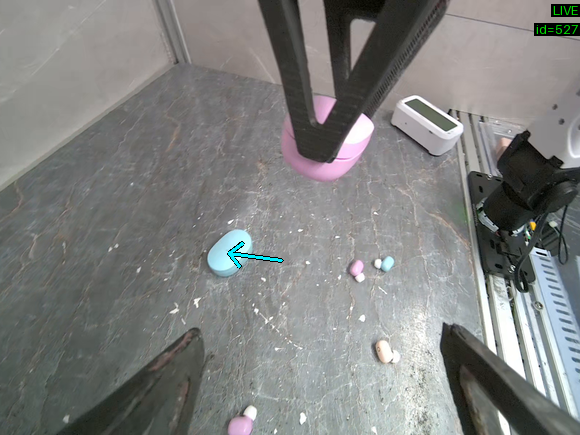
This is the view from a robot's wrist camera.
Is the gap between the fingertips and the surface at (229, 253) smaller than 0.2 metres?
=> no
